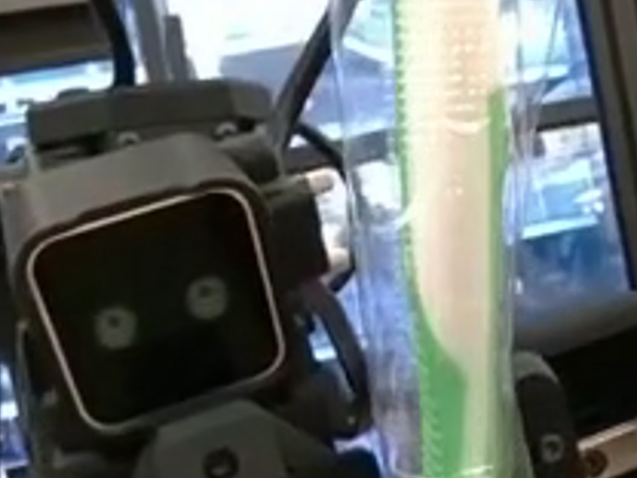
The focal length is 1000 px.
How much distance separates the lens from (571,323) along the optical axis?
0.194 metres

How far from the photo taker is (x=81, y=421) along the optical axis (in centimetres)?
19.6

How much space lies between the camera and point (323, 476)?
18.8 centimetres

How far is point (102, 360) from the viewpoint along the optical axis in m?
0.195

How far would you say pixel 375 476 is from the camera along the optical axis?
0.191 meters

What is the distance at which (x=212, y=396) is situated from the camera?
7.87 inches

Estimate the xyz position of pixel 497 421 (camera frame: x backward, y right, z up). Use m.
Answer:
(-0.087, 0.016, -0.016)

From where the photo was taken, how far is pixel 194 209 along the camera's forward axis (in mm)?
192

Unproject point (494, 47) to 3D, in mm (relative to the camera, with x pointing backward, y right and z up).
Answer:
(-80, 14, 15)

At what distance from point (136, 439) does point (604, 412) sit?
3.81 inches

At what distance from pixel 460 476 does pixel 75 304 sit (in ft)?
0.398

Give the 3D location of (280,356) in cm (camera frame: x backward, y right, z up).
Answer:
(-20.2, -0.8, -2.4)

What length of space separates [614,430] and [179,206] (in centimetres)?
9.9

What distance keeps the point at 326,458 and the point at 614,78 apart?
447mm

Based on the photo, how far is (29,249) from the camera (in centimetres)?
18.7

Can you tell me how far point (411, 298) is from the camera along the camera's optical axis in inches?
3.34
